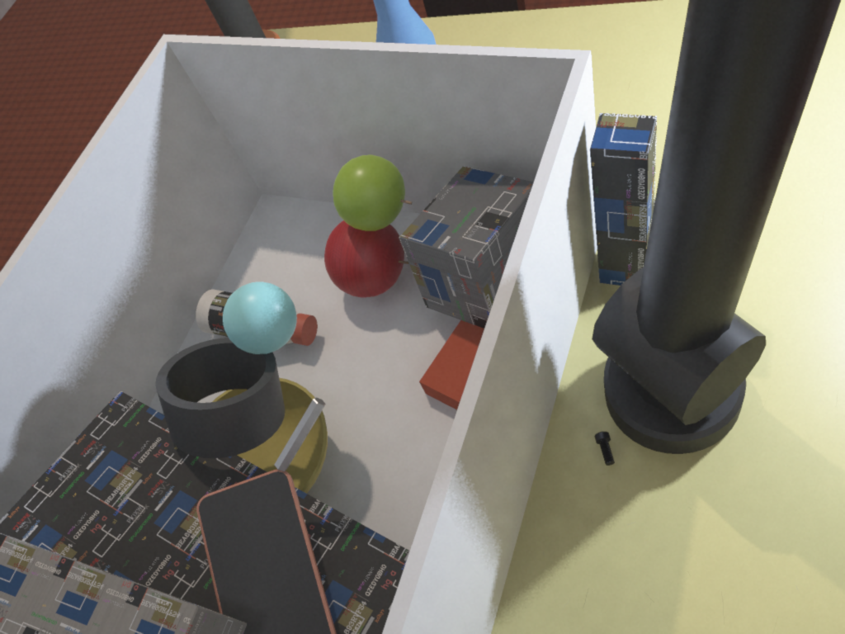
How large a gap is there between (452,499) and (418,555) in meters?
0.04

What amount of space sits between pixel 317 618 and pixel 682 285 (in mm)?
318

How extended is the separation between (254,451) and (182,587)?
0.591 feet

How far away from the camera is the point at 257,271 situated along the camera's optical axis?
2.704ft

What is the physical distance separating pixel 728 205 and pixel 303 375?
0.45 metres

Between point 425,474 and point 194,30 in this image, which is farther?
point 194,30

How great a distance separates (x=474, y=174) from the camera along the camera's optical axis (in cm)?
68.7

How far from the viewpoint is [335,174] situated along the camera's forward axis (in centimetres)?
80.2

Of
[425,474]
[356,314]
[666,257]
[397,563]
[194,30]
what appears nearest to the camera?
[666,257]

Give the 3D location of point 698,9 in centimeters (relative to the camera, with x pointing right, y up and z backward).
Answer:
(12.5, 13.9, -34.6)

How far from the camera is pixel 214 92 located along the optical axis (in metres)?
0.75

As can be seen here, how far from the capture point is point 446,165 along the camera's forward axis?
72.7cm

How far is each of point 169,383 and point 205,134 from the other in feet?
0.99

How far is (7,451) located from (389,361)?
33.0 cm

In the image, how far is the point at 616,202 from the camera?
2.007ft

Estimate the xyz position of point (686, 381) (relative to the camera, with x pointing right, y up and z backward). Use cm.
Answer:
(18.1, -4.4, -52.4)

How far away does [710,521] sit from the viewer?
58.6 centimetres

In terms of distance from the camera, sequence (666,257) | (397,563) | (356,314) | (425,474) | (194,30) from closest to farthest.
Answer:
(666,257)
(397,563)
(425,474)
(356,314)
(194,30)

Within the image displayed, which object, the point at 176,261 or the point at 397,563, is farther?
the point at 176,261

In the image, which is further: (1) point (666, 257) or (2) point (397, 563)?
(2) point (397, 563)

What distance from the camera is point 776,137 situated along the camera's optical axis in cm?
37.8

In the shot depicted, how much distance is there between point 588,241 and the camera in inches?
27.24

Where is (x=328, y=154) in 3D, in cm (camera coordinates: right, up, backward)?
(-9.5, 16.5, -77.5)
